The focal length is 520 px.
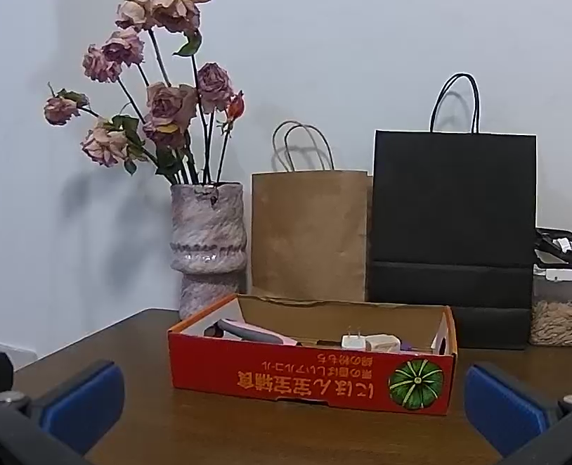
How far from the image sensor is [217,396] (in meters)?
0.579

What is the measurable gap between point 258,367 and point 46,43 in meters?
0.900

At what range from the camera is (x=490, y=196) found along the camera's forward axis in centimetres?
73.0

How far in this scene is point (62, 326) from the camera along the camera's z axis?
3.578 ft

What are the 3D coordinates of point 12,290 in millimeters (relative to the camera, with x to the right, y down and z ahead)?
(-654, 136, 1123)

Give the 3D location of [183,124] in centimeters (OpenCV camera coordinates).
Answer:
(-15.5, -16.2, 76.7)

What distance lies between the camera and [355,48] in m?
0.869

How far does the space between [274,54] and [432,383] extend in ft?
2.104

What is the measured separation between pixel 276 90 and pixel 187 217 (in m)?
0.279

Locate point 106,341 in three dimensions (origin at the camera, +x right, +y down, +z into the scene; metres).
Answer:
(-0.278, 0.167, 0.765)

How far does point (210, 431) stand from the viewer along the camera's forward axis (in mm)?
492

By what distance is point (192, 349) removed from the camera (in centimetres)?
58.4

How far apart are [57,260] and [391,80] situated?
0.784m

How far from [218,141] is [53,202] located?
0.415 meters

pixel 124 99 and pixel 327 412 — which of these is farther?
pixel 124 99

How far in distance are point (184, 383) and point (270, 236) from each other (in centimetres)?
35.2

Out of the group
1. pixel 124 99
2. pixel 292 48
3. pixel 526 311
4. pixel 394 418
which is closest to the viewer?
pixel 394 418

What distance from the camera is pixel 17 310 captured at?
3.690ft

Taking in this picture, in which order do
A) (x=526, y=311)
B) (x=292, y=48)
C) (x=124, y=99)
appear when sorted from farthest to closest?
(x=124, y=99) → (x=292, y=48) → (x=526, y=311)

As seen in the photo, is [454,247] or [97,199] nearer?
[454,247]

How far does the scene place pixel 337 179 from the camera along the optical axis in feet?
2.770

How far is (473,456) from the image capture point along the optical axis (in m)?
0.428

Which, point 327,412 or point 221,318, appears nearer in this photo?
point 327,412
